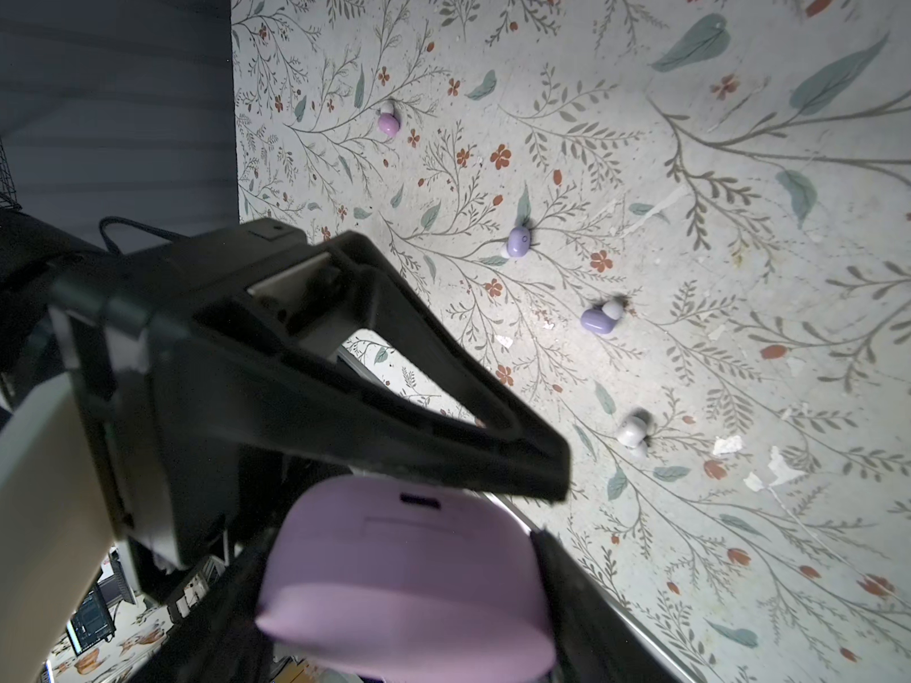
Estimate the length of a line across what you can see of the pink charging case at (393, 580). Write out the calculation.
True size ≈ 5.5 cm
Endpoints: (268, 558), (547, 607)
Size in the image = √((547 - 268)² + (607 - 558)²) = 283 px
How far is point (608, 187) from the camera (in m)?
0.25
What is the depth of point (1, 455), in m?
0.07
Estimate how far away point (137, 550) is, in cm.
10.6
